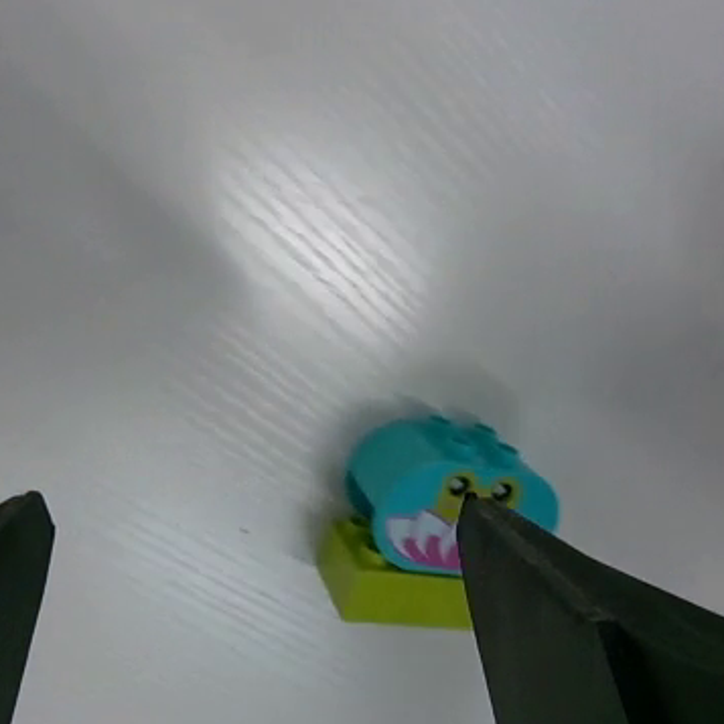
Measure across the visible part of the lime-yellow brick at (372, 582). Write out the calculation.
Actual size ≈ 5.3 cm
Edges: (317, 552), (460, 630)
Size in pixels = √((460 − 317)² + (630 − 552)²) = 163 px
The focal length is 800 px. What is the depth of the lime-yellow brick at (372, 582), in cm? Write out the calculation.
Depth = focal length × actual size ÷ size in pixels = 800 × 5.3 ÷ 163 = 26.0 cm
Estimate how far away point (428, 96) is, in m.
0.224
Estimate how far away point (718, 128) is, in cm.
24.7
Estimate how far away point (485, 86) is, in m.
0.226
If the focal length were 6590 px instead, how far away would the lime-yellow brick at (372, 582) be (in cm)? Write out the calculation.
Depth = focal length × actual size ÷ size in pixels = 6590 × 5.3 ÷ 163 = 214.3 cm
